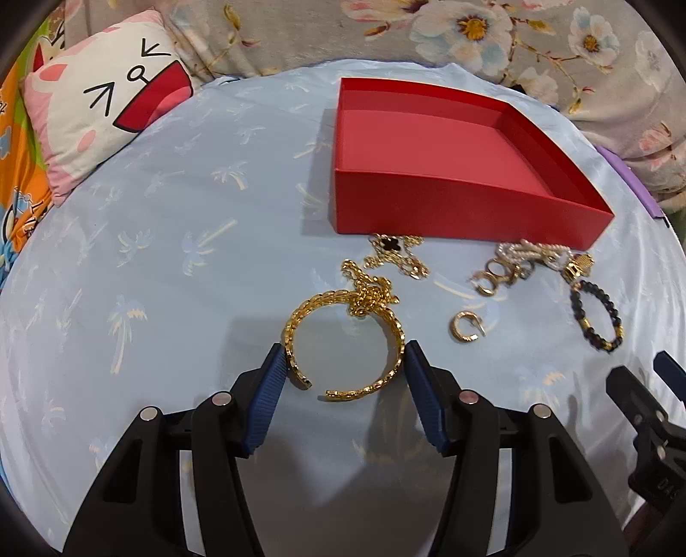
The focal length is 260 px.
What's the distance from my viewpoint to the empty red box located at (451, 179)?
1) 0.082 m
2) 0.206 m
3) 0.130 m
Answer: 3) 0.130 m
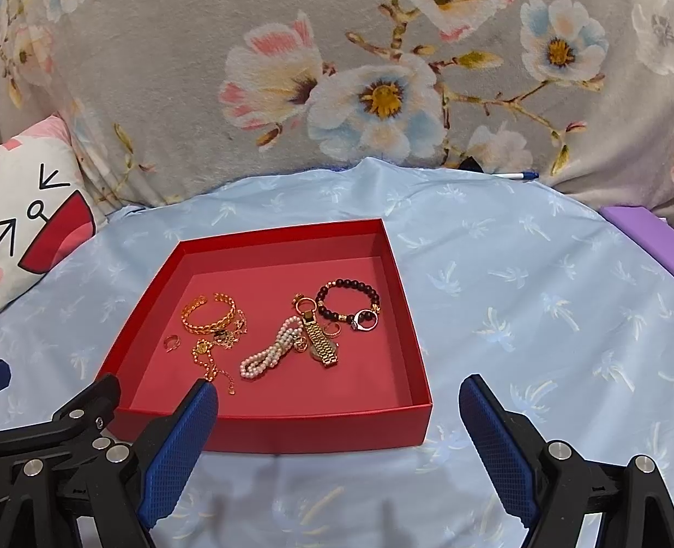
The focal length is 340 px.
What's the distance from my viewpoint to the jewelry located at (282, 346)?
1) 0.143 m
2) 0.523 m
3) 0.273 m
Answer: 3) 0.273 m
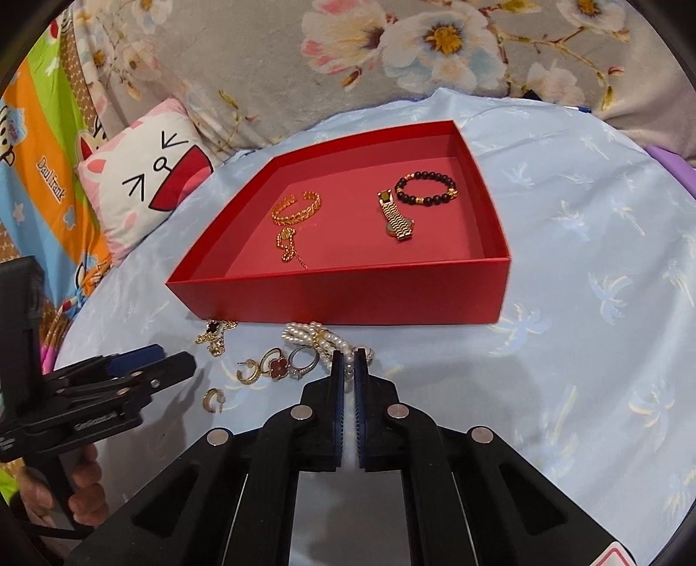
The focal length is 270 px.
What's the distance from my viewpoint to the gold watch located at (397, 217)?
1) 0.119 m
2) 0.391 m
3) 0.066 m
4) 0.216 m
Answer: 4) 0.216 m
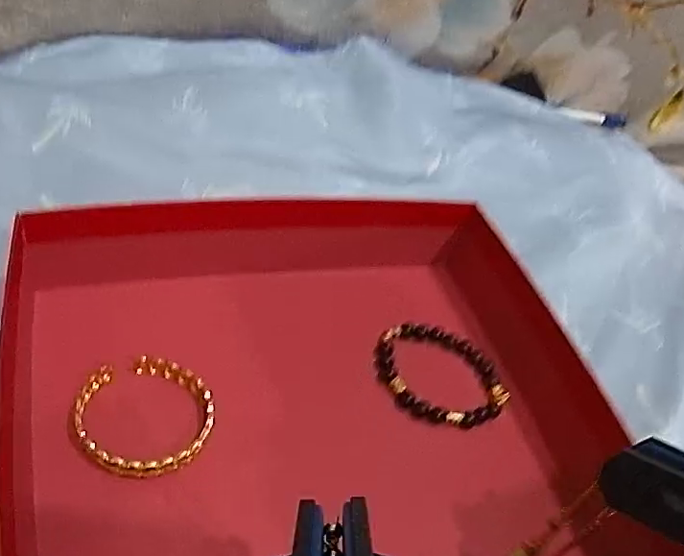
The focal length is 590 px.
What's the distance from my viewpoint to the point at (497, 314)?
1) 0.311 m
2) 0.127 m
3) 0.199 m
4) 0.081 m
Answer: 1) 0.311 m
